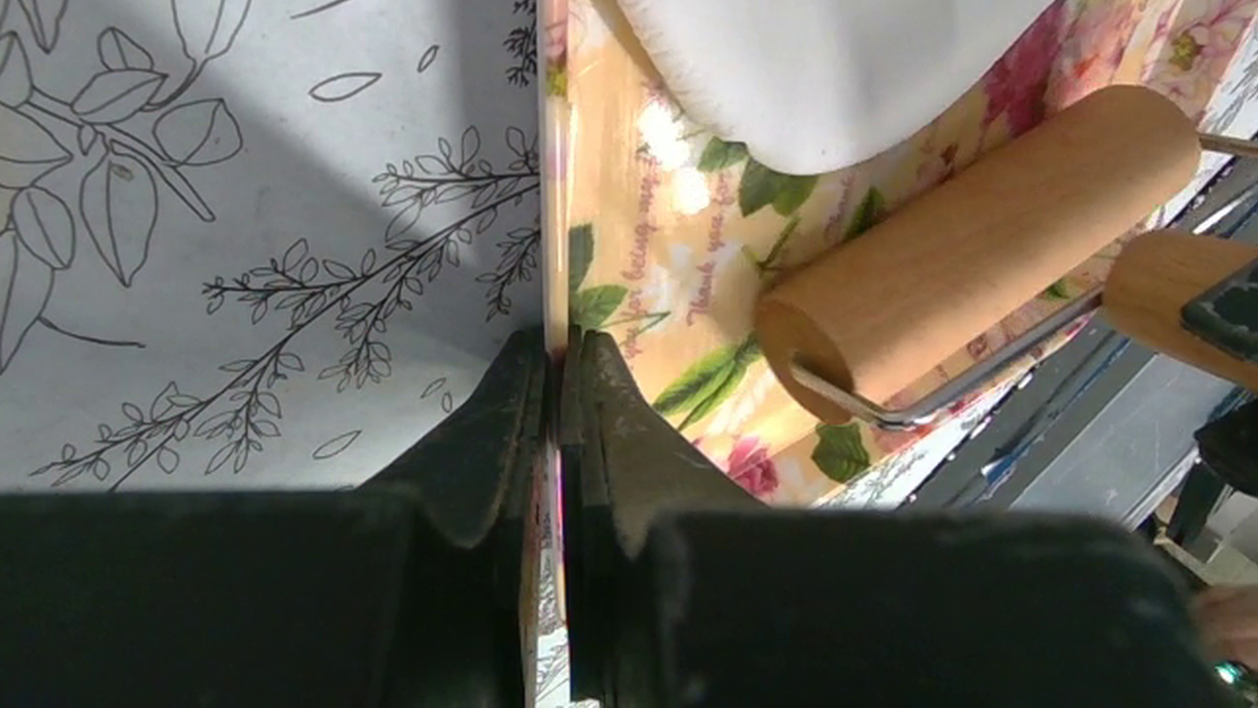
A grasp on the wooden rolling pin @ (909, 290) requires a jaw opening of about 30 mm.
